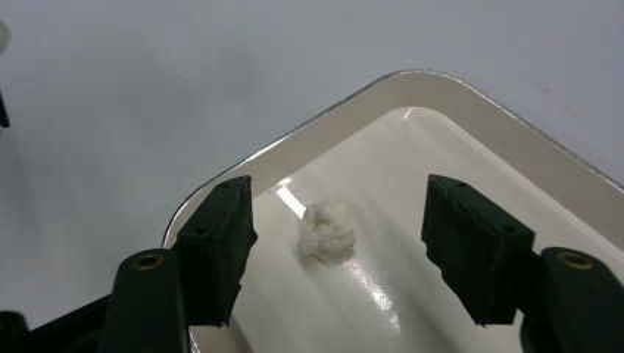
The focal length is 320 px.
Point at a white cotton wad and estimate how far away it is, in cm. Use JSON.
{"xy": [328, 236], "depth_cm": 11.6}
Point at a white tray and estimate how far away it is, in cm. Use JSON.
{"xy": [371, 302], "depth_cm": 11.6}
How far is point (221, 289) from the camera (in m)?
0.07
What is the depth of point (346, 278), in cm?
12.1
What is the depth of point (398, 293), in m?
0.12
